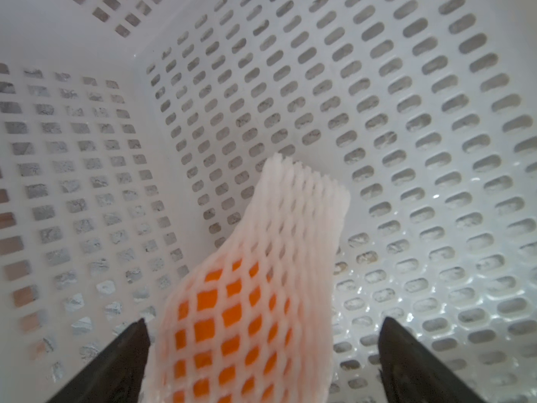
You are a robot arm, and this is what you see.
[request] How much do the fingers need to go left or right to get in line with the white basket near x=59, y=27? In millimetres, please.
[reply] About 113 millimetres to the left, I think.
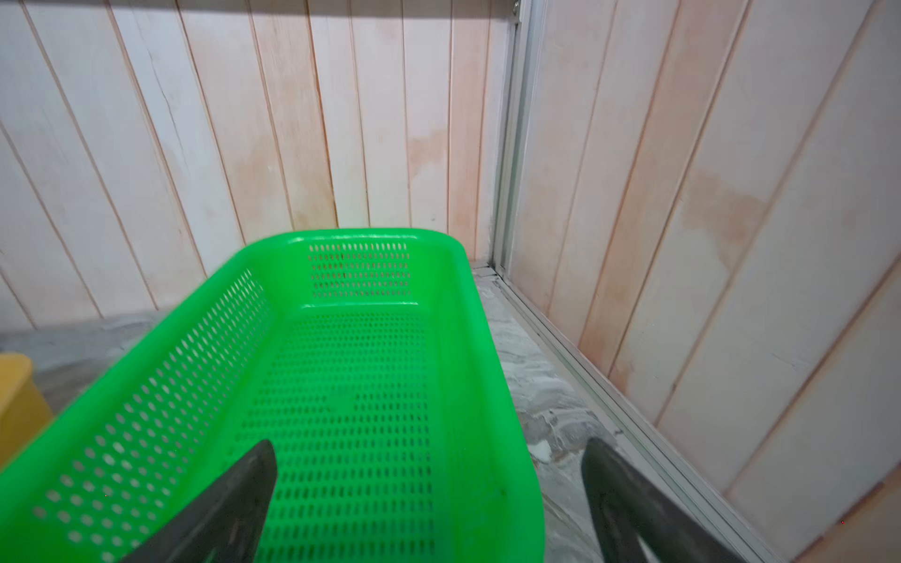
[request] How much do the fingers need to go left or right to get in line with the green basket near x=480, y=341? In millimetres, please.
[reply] About 33 millimetres to the right, I think.
